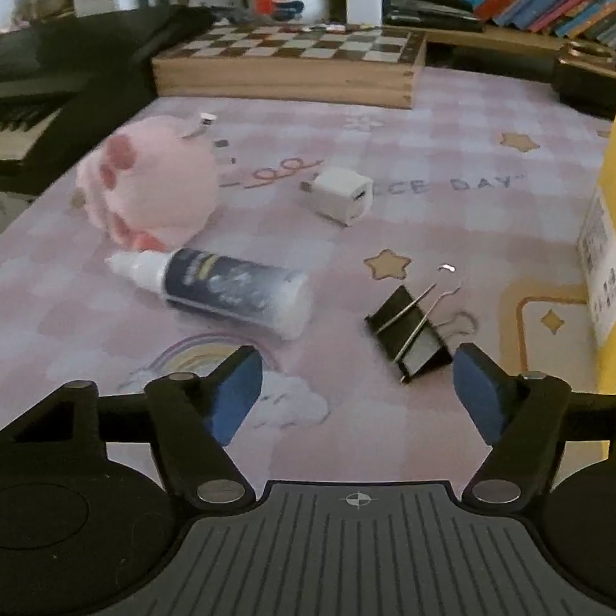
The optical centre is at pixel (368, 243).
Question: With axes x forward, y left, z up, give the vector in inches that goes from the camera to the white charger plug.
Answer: (11.3, 0.5, 1.1)

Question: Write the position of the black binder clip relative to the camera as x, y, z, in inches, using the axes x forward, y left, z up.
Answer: (8.3, -0.9, -1.6)

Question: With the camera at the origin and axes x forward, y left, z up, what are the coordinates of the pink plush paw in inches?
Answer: (9.5, 4.6, 1.2)

